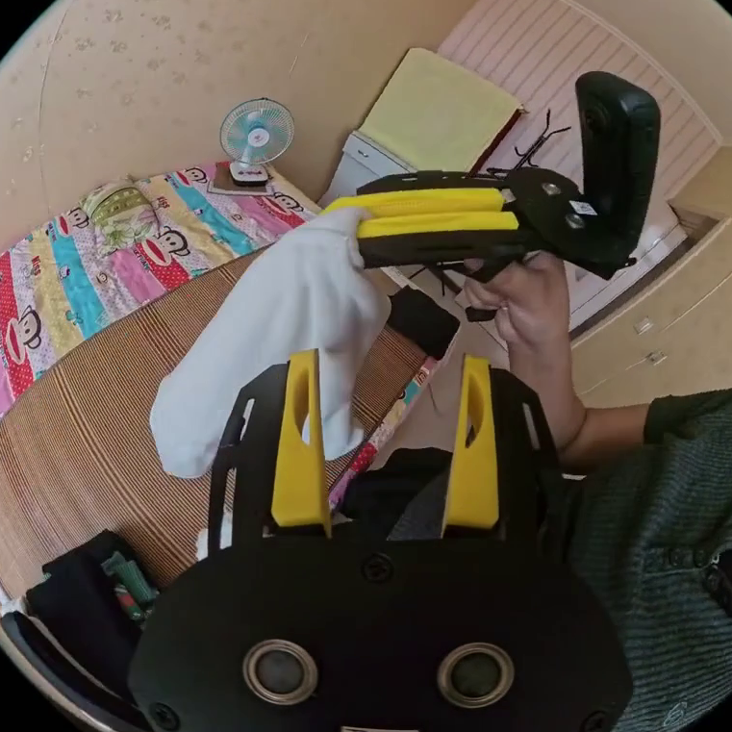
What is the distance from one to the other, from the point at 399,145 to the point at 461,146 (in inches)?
19.94

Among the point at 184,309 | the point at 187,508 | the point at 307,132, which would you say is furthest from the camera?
the point at 307,132

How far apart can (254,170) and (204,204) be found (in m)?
0.441

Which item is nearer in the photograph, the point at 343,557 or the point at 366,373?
the point at 343,557

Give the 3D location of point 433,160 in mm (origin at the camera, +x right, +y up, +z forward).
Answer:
(503, 1623, 1732)

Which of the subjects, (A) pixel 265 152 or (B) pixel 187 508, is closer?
(B) pixel 187 508

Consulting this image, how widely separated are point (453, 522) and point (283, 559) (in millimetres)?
42

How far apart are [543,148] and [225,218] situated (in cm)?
238.8

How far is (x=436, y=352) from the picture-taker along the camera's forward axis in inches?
45.84

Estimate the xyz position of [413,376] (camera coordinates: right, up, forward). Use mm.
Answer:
(184, -41, 1051)

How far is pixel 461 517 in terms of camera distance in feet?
0.199

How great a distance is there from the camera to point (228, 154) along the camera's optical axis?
105.5 centimetres

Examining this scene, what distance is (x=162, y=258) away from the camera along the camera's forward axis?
83.5 cm

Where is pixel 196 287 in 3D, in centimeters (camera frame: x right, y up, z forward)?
(-61.0, 27.4, 84.8)

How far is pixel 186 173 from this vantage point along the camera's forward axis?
1092 mm

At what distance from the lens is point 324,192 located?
232.9cm

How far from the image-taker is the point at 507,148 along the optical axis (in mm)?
1596

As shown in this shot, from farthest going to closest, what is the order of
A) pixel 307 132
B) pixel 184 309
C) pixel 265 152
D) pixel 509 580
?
pixel 307 132
pixel 265 152
pixel 184 309
pixel 509 580

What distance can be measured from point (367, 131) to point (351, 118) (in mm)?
190

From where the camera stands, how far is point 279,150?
1.136 m

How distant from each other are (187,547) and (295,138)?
227.8cm

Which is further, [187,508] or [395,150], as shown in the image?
[395,150]

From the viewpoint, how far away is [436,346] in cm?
116.8
